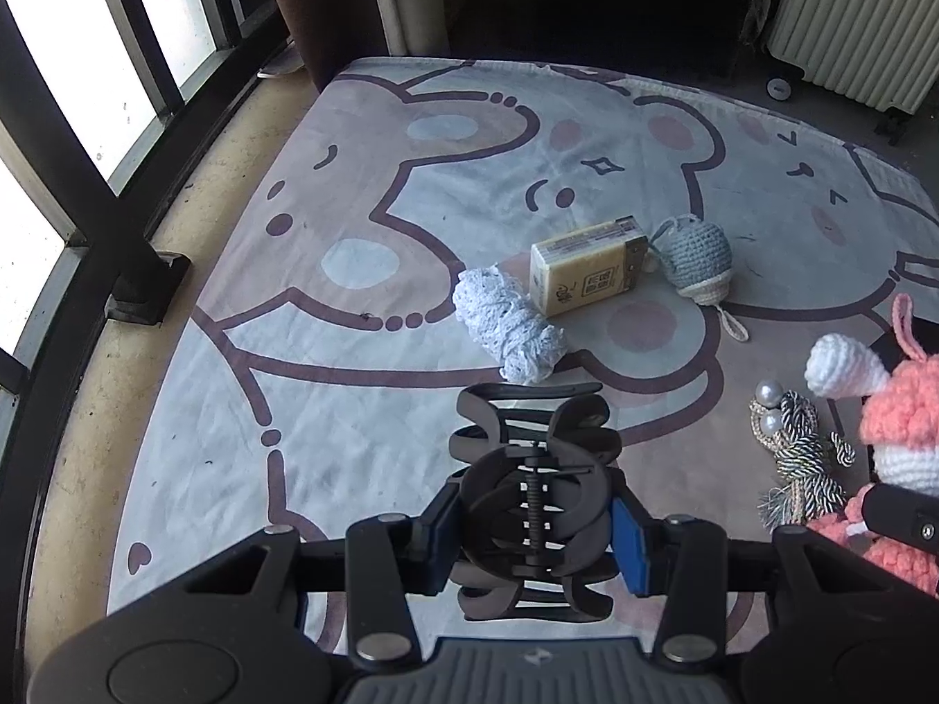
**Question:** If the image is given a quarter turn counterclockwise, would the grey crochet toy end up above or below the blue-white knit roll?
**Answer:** above

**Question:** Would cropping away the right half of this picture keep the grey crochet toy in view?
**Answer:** no

